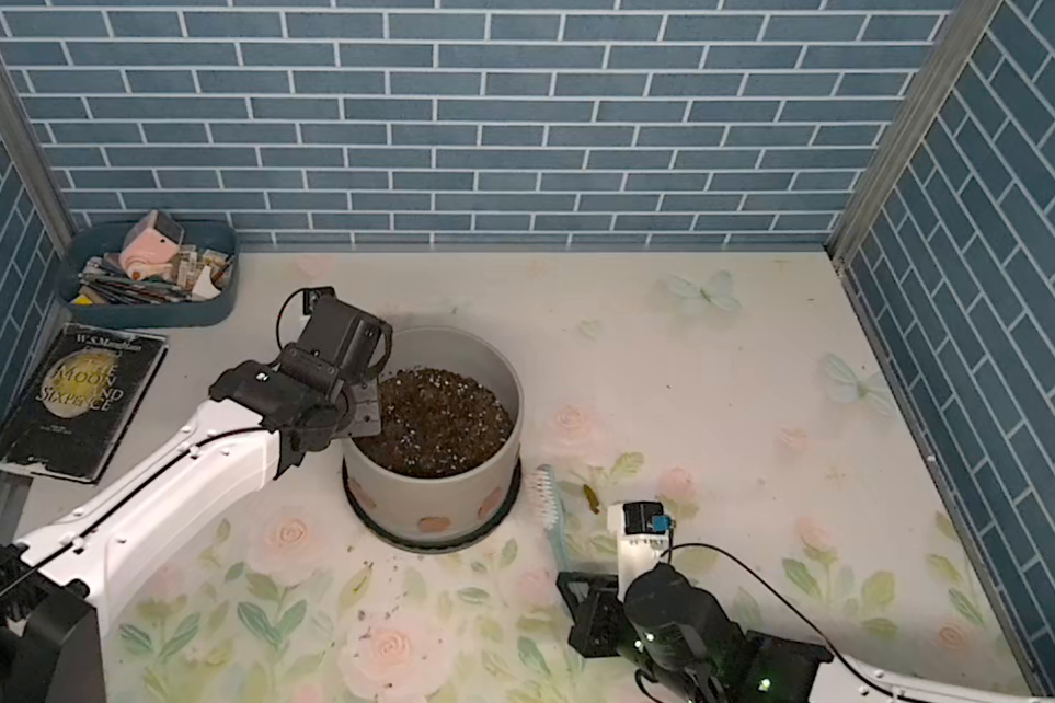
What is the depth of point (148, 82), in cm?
104.8
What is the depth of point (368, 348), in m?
0.685
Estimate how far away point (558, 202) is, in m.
1.203
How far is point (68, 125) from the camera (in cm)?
109.8
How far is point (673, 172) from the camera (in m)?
1.164
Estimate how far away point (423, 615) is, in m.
0.883
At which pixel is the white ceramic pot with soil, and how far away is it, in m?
(447, 460), 0.885 m
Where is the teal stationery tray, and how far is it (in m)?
(118, 276), 1.148 m
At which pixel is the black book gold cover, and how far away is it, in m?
(72, 415), 1.019 m
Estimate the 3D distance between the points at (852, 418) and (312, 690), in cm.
76.0
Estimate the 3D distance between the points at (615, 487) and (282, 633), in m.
0.421
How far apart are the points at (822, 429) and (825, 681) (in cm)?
51.6
